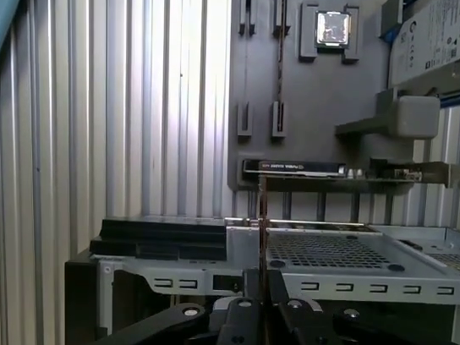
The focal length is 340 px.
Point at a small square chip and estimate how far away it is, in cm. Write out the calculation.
Pixel: (332, 26)
Opposite edges: (332, 47), (333, 11)
Span in the image = √((333 - 332)² + (47 - 11)²) = 36 px
True span ≈ 3.6 cm
Distance = focal length × true span / span in the image = 340 × 3.6 / 36 = 34.0 cm
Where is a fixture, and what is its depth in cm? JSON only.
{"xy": [305, 93], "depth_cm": 35.8}
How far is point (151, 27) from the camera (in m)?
0.353
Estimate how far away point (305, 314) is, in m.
0.108
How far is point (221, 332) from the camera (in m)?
0.094
